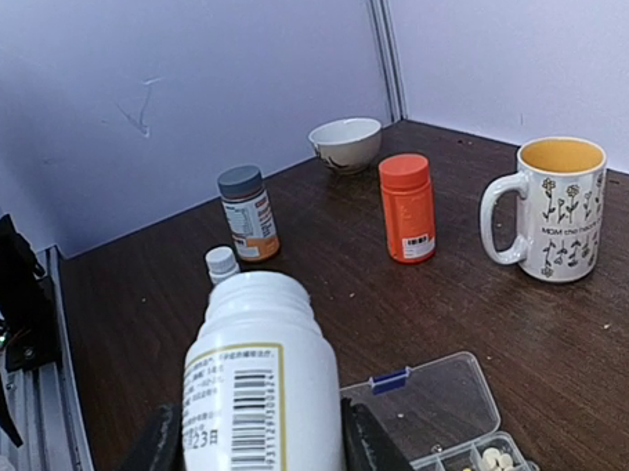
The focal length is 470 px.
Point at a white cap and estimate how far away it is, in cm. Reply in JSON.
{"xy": [221, 261], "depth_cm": 47.6}
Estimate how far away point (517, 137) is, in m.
0.70
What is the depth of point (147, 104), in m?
0.76
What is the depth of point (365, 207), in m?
0.62
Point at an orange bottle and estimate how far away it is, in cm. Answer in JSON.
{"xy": [405, 178], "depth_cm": 44.3}
